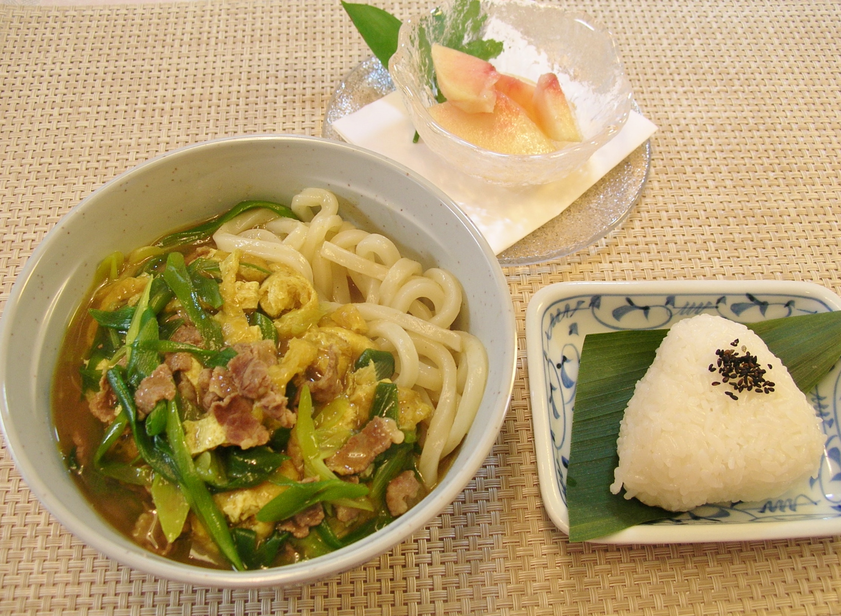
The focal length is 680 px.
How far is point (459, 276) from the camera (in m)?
0.238
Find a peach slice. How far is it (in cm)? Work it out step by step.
Position in the image: (495, 127)
Endpoints: (428, 110), (556, 144)
Size in pixels = √((556 - 428)² + (144 - 110)²) = 132 px
True size ≈ 5.8 cm
Distance = focal length · true size / size in pixels = 680 · 5.8 / 132 = 29.9 cm
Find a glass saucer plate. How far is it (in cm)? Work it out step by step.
Position in the image: (553, 231)
Endpoints: (334, 93), (619, 224)
Size in pixels = √((619 - 334)² + (224 - 93)²) = 314 px
True size ≈ 14.2 cm
Distance = focal length · true size / size in pixels = 680 · 14.2 / 314 = 30.8 cm
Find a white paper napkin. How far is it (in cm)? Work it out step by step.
Position in the image: (477, 193)
Endpoints: (333, 127), (585, 190)
Size in pixels = √((585 - 333)² + (190 - 127)²) = 260 px
True size ≈ 11.7 cm
Distance = focal length · true size / size in pixels = 680 · 11.7 / 260 = 30.6 cm
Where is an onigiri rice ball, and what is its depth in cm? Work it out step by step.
Position in the image: (715, 422)
Endpoints: (619, 453), (802, 394)
Size in pixels = √((802 - 619)² + (453 - 394)²) = 192 px
True size ≈ 6.8 cm
Distance = focal length · true size / size in pixels = 680 · 6.8 / 192 = 24.1 cm
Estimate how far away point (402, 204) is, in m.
0.242
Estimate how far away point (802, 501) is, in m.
0.248
